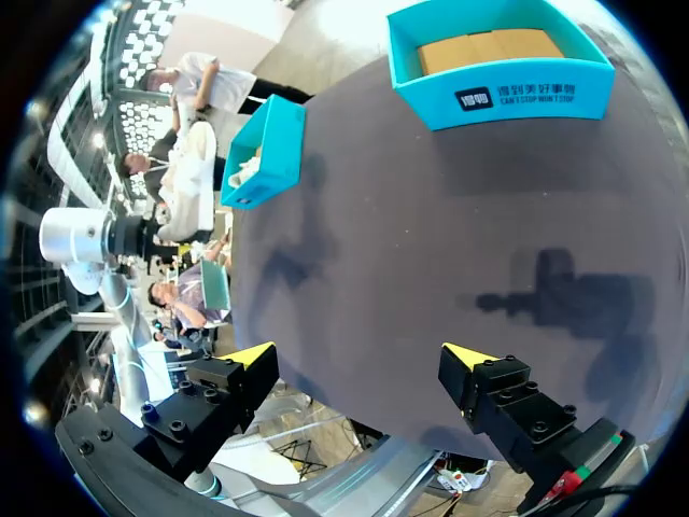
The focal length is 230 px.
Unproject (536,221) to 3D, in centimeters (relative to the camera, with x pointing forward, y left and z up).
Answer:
(26.4, -27.0, 6.6)

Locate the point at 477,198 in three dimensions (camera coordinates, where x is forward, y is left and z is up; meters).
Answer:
(0.326, -0.194, 0.109)

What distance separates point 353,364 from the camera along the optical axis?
48.7cm

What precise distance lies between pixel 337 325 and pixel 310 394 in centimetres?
27.7

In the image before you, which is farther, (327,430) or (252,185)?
(327,430)

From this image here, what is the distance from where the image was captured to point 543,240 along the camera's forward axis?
0.258 m

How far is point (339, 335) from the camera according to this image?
0.515 meters

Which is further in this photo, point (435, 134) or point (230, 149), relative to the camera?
point (230, 149)

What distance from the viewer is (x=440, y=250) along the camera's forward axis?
0.369 meters

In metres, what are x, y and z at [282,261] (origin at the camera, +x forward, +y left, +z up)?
(0.673, 0.238, 0.011)

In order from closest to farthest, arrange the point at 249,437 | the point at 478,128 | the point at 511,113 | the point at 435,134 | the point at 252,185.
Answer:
the point at 511,113
the point at 478,128
the point at 435,134
the point at 252,185
the point at 249,437

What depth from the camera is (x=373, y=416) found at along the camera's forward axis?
0.449 m

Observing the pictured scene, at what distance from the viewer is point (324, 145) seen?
56.4 cm

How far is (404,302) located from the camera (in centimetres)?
41.2

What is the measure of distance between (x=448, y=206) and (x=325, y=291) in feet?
1.123

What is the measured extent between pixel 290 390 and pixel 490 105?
2.534 m

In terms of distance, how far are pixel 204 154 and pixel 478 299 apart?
0.570 m

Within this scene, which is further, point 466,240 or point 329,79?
point 329,79

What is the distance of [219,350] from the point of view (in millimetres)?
4073

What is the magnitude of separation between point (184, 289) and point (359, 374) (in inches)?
71.26

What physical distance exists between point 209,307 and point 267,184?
1050mm

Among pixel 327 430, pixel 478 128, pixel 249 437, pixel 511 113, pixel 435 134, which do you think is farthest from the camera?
pixel 249 437

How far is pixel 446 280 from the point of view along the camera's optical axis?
0.362 metres
